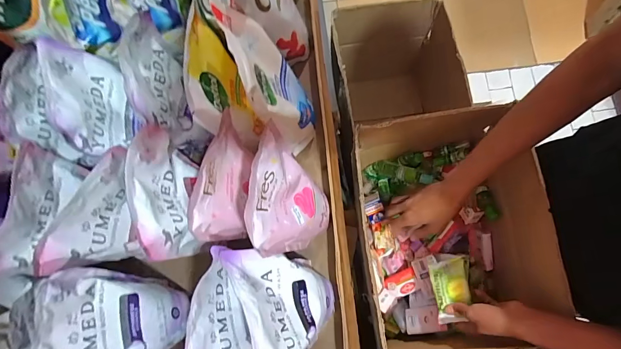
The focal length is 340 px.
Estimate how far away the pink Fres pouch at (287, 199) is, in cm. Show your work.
Opposite edges: (269, 126), (269, 256)
Physical size ≈ 15.0 cm
Apparent size = 256 − 126 = 130 px
Distance from the camera = focal length × physical size / apparent size = 340 × 15.0 / 130 = 39.2 cm
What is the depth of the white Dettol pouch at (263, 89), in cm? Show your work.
Opposite edges: (212, 4), (303, 149)
Physical size ≈ 21.7 cm
Apparent size = √((303 − 212)² + (149 − 4)²) = 171 px
Distance from the camera = focal length × physical size / apparent size = 340 × 21.7 / 171 = 43.1 cm
